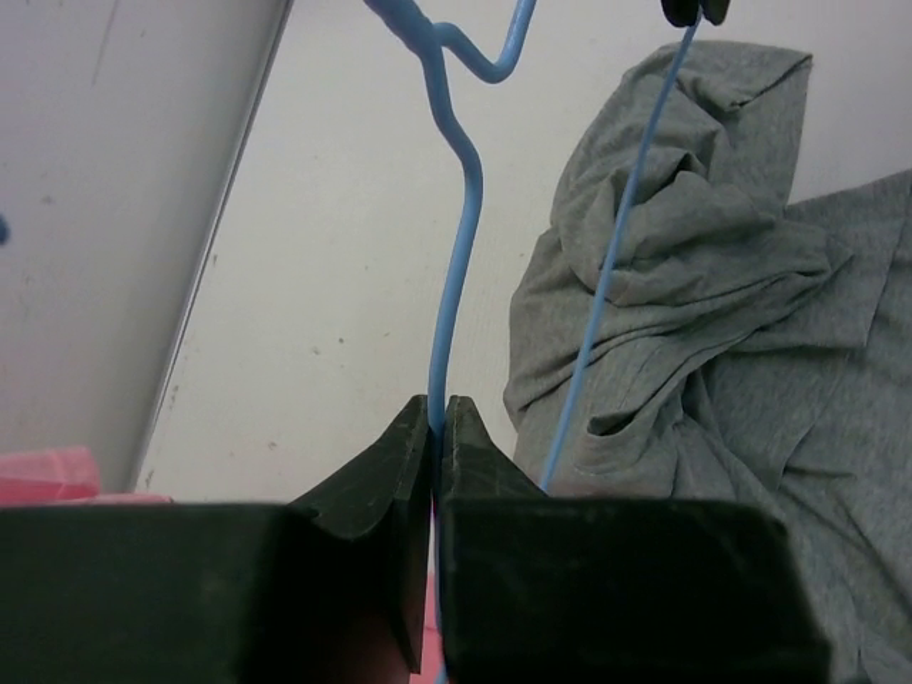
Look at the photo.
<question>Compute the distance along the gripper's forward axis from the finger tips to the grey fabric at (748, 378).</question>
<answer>Close to 11.4 cm.</answer>
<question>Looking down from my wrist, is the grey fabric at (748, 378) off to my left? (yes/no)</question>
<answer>no</answer>
